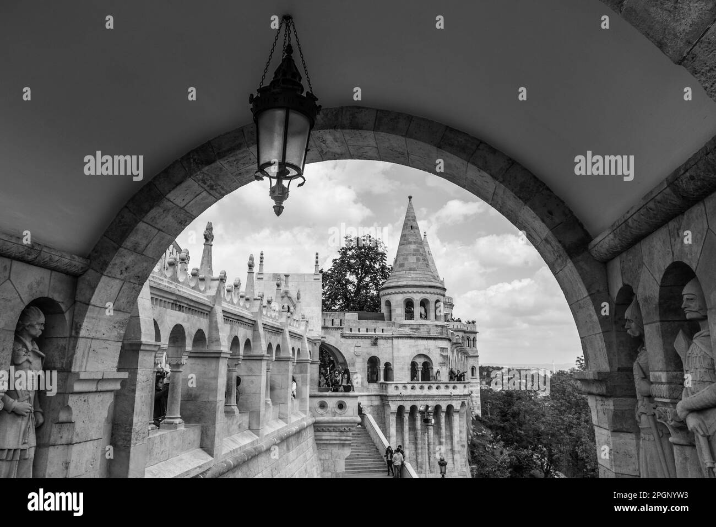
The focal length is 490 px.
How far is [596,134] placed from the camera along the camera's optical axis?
3486mm

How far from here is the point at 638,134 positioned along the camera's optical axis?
10.5 ft

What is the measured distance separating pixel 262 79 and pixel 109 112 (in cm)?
140

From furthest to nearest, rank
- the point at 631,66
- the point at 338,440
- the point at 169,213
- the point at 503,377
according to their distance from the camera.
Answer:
1. the point at 503,377
2. the point at 338,440
3. the point at 169,213
4. the point at 631,66

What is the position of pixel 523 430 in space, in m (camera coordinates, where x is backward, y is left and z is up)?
(-33.47, -11.36, -11.47)

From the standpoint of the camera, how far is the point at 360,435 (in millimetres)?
24609

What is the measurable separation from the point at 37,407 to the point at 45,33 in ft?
9.27

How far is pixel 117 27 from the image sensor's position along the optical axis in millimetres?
3270

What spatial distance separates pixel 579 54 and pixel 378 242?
42285mm

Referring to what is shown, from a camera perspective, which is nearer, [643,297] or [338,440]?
[643,297]

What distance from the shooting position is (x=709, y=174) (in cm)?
244

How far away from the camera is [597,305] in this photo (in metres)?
3.97

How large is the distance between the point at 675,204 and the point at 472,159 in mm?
1742

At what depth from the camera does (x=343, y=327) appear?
32750mm

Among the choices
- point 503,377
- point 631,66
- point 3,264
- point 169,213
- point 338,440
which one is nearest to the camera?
point 631,66

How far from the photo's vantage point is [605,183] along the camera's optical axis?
369 cm

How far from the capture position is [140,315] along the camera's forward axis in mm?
7102

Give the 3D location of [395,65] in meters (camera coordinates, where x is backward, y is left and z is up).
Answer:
(-3.78, -0.29, 1.53)

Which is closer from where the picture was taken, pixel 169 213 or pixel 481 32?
pixel 481 32

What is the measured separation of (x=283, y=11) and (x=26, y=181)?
7.65 ft

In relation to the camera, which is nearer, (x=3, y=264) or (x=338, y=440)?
(x=3, y=264)

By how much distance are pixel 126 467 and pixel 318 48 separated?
602 cm

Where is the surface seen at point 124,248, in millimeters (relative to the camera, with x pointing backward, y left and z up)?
(-4496, 2155, 135)
